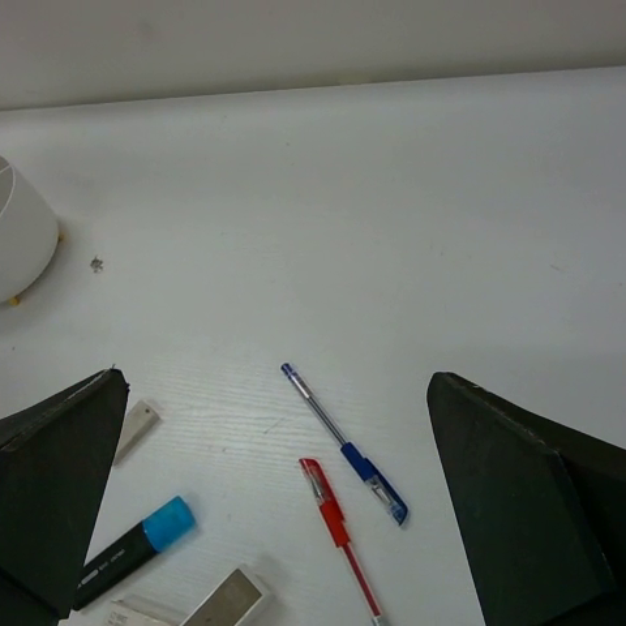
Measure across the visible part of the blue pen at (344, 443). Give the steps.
Physical size: about 14.6 cm
Endpoints: (281, 366), (405, 517)
Size in pixels = sqrt((405 - 281)^2 + (517 - 366)^2) = 195 px
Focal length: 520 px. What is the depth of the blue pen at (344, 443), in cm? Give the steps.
Distance = focal length * physical size / size in pixels = 520 * 14.6 / 195 = 38.9 cm
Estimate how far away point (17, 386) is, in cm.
48.7
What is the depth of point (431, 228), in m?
0.455
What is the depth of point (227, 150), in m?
0.578
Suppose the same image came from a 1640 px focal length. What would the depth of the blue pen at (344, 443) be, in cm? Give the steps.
Distance = focal length * physical size / size in pixels = 1640 * 14.6 / 195 = 122.8 cm
